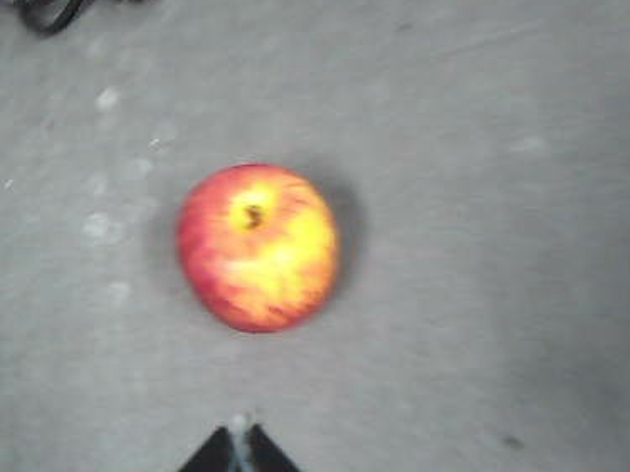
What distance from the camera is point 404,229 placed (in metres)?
0.388

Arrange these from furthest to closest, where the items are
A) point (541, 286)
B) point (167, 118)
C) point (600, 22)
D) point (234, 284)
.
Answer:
point (167, 118)
point (600, 22)
point (541, 286)
point (234, 284)

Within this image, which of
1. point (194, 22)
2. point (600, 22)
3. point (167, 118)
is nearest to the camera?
point (600, 22)

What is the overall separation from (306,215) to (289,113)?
11.8cm

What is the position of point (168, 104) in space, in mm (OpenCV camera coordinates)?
(-89, -80, 462)

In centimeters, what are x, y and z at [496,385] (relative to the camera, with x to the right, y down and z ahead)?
(8.0, 6.6, 33.9)

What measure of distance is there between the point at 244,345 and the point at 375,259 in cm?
7.8

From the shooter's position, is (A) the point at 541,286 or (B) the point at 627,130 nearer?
(A) the point at 541,286

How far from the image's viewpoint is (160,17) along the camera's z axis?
1.650ft

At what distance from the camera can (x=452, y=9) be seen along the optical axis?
0.455m

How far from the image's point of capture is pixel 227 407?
0.356m

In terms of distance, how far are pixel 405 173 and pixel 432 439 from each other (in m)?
0.141

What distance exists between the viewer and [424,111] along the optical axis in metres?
0.423

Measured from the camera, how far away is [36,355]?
1.278ft

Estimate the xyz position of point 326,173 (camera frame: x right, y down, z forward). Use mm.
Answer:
(6, -33, 414)

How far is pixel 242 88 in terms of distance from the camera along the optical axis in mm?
457

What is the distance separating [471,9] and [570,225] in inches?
5.94

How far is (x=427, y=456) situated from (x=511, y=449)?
3.5 cm

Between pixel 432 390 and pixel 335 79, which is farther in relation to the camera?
pixel 335 79

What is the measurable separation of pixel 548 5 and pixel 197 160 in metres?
0.210

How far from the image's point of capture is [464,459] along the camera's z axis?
325mm

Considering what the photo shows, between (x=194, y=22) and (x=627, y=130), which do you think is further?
(x=194, y=22)

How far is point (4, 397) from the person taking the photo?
1.248ft
